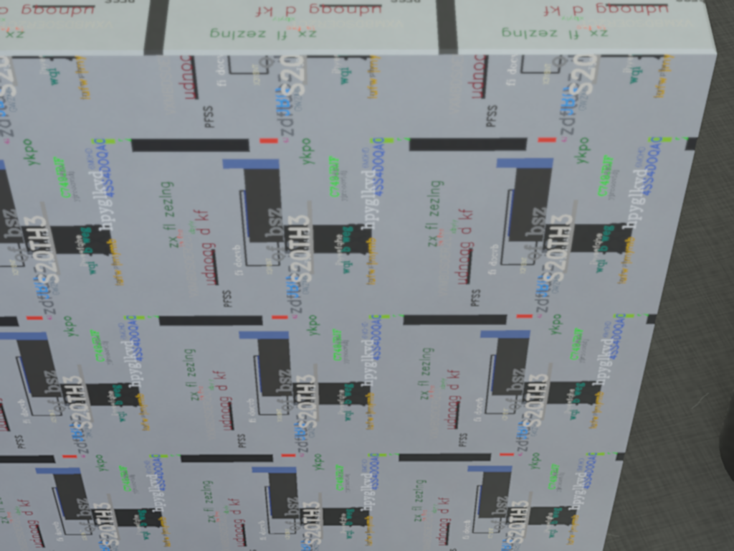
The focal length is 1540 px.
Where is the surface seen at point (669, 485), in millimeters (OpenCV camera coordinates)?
(119, 82, 604)

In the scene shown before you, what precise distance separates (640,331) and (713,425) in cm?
24.2

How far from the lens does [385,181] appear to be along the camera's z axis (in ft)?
1.159

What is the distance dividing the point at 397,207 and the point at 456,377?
0.068 meters

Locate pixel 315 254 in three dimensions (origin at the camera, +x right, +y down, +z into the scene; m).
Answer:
(-0.012, -0.005, 0.372)

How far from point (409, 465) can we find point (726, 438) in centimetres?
20.7

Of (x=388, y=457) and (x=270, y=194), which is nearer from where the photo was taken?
(x=270, y=194)

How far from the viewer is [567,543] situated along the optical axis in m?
0.475

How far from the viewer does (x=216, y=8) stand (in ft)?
1.092

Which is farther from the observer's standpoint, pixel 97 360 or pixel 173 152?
pixel 97 360

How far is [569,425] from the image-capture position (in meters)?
0.427

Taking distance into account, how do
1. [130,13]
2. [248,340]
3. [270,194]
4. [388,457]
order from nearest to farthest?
[130,13], [270,194], [248,340], [388,457]

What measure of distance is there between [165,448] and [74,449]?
2.6cm

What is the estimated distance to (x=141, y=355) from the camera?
402mm

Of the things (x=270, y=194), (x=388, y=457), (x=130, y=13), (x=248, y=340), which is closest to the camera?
(x=130, y=13)

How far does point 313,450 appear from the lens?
1.429 feet

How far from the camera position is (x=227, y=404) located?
418 mm

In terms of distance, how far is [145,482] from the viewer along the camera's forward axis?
17.61 inches

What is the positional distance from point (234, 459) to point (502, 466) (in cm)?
7.7

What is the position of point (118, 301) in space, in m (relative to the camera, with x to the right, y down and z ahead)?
(-0.062, 0.007, 0.385)

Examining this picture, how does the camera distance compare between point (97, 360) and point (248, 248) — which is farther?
point (97, 360)

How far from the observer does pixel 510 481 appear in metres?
0.448
